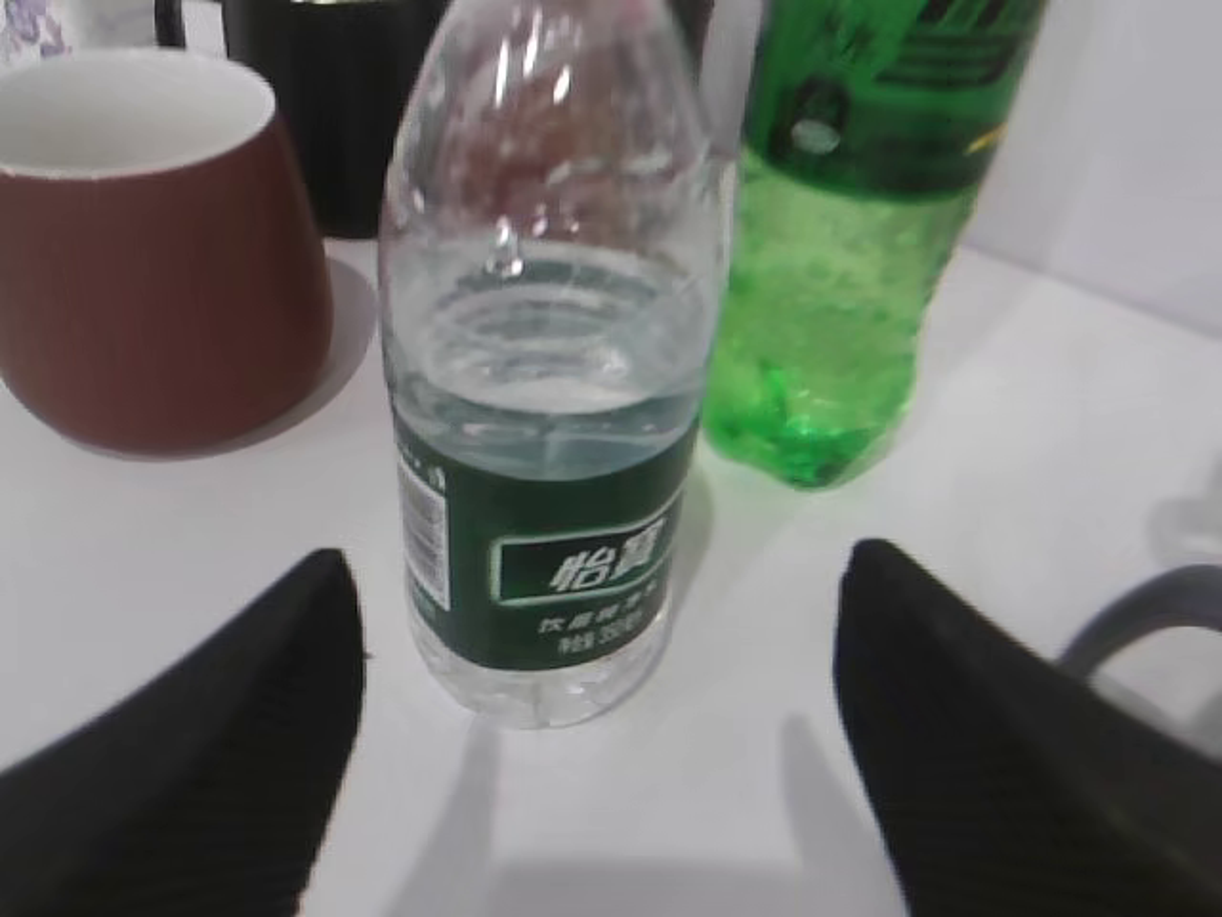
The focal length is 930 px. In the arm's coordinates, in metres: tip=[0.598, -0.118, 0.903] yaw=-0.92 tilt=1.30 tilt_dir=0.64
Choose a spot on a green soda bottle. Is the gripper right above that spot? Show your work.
Green soda bottle: pixel (860, 213)
Spot straight below the gripper: (586, 893)
Gap right in the picture ≈ 0.058 m
Gap up in the picture ≈ 0.113 m
Picture right, in the arm's axes = (cos(yaw), sin(yaw)) = (cos(-0.92), sin(-0.92)) = (0.606, -0.796)
Picture up, in the arm's axes = (-sin(yaw), cos(yaw)) = (0.796, 0.606)
Move = gap right · picture right + gap up · picture up = 0.058 · (0.606, -0.796) + 0.113 · (0.796, 0.606) = (0.125, 0.022) m
Goal = tip + move = (0.598, -0.118) + (0.125, 0.022) = (0.723, -0.096) m
Length of the move = √(0.125² + 0.022²) = 0.127 m
Lined up (within 0.02 m)? 0.127 ≥ 0.02, so no
